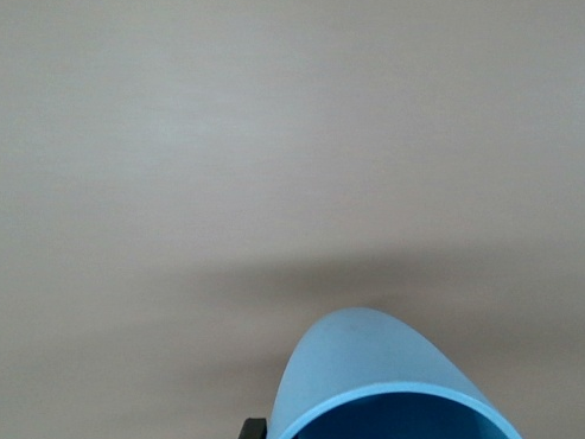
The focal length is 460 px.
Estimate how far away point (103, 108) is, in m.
0.293
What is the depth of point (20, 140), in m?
0.294
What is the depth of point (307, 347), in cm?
20.3
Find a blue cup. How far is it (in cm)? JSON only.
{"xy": [376, 406], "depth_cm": 24.7}
